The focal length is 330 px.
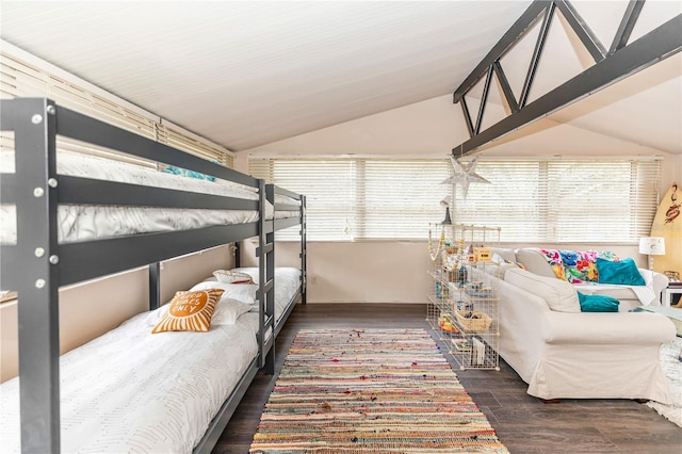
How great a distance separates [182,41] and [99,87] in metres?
0.80

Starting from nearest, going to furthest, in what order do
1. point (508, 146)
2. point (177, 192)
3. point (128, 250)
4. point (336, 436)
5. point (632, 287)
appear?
point (128, 250), point (177, 192), point (336, 436), point (632, 287), point (508, 146)

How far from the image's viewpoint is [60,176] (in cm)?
85

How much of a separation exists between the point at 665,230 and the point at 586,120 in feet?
6.12

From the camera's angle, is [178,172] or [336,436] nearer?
[336,436]

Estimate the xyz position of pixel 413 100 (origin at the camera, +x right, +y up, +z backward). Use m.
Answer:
(1.02, 1.77, -4.62)

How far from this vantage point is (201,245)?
1556mm

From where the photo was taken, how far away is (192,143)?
3.55 metres

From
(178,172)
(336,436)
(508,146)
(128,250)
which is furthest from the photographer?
(508,146)

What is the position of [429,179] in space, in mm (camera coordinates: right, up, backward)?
(1300, 693, -4816)

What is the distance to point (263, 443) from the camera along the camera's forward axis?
1898 millimetres

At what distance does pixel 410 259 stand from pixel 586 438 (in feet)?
9.82

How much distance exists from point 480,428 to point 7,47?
331 cm

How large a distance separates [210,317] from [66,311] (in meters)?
0.84

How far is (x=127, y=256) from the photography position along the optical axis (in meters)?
1.05

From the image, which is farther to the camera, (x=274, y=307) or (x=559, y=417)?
(x=274, y=307)

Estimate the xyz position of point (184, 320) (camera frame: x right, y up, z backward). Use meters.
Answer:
(-1.05, -0.63, -2.21)

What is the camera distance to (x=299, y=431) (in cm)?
200

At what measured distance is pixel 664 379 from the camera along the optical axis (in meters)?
2.30

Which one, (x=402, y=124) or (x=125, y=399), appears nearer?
(x=125, y=399)

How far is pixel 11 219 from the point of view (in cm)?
84

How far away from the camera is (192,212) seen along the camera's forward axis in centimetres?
151

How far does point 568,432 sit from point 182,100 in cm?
358
